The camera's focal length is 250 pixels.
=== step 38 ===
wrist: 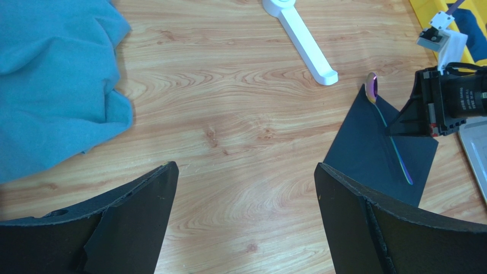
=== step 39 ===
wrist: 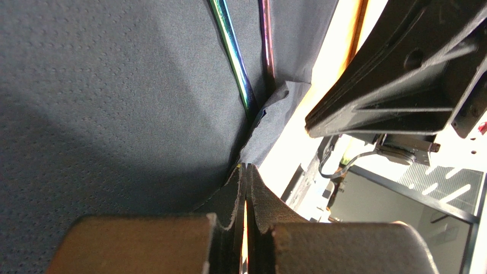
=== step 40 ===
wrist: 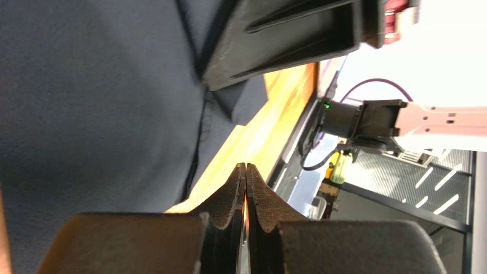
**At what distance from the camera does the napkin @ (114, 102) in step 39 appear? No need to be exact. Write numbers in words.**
six centimetres

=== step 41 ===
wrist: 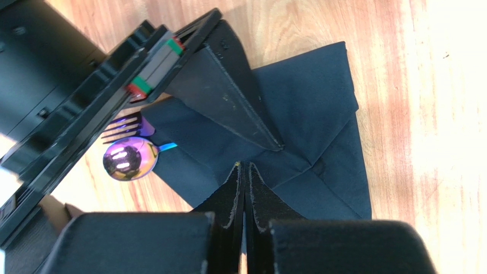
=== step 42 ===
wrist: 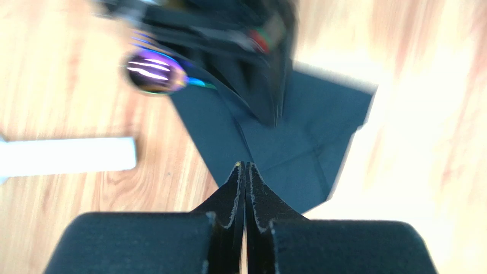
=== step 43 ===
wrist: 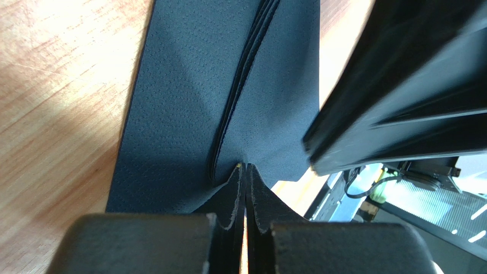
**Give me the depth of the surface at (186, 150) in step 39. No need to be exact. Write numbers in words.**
ten centimetres

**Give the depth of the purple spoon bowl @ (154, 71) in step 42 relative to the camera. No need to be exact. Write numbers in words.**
twenty-five centimetres

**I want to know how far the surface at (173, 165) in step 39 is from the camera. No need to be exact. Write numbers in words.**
ten centimetres

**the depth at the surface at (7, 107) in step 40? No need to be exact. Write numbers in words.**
seven centimetres

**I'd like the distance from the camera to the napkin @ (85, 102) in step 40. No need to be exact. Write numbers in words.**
nine centimetres

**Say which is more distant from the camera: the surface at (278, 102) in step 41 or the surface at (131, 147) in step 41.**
the surface at (131, 147) in step 41

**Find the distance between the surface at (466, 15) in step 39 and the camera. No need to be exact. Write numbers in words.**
nine centimetres

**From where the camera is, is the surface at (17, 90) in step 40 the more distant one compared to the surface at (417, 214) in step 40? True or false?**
false

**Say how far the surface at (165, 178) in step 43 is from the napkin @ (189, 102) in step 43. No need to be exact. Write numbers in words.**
three centimetres

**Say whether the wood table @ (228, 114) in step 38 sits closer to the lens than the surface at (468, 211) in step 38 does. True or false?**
true

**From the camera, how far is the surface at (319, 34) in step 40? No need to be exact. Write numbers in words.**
twelve centimetres

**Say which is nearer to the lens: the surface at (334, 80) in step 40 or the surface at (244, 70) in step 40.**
the surface at (244, 70) in step 40

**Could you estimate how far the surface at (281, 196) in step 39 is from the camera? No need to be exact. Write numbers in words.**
thirty-one centimetres

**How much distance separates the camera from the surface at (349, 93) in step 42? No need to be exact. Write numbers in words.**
twenty-three centimetres

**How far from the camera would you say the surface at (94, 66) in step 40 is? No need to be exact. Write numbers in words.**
nine centimetres

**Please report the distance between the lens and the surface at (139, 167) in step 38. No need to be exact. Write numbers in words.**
thirty-four centimetres

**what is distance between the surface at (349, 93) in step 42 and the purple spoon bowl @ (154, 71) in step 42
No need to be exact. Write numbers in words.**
nineteen centimetres

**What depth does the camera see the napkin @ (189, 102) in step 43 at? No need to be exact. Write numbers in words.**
ten centimetres

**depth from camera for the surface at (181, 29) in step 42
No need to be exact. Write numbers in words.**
sixteen centimetres

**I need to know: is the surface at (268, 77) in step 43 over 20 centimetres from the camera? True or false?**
false

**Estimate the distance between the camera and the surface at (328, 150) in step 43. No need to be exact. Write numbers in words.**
twelve centimetres

